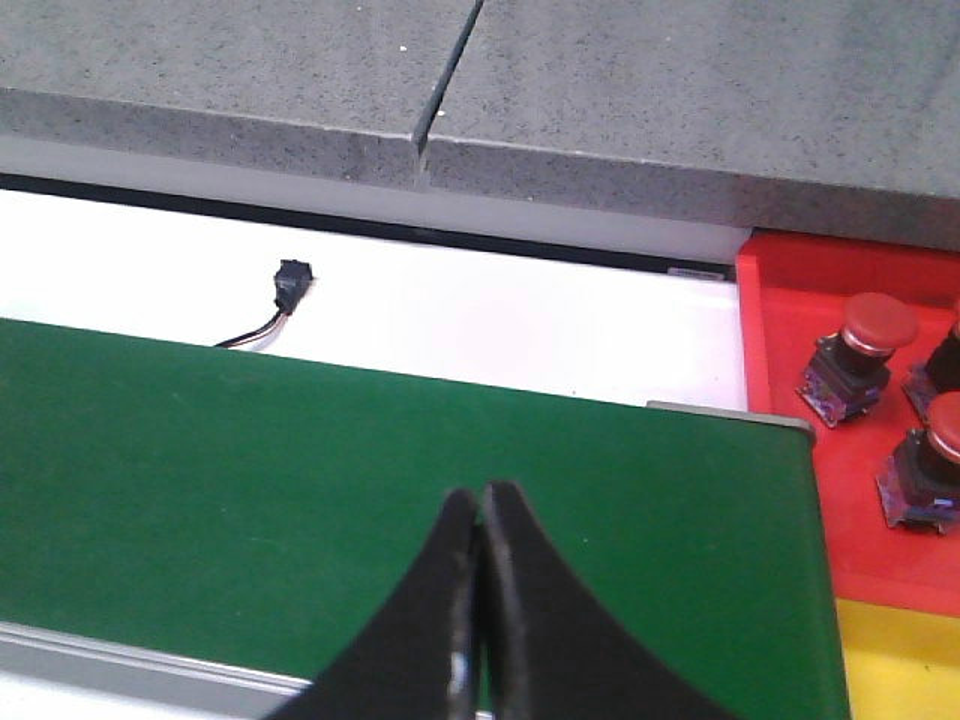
Query: which way to nudge the arm for the small black connector at (294,276), left or right
Result: left
Query: Along the approach direction, how far is the red tray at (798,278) past the fingertips? Report lengths in m. Digits only.
Result: 0.384
Query: does the gripper need to shift left to line up with the red tray
Result: No.
Query: How far past the fingertips, in the pointing direction, is the small black connector at (294,276)? Report lengths in m. Digits only.
Result: 0.383
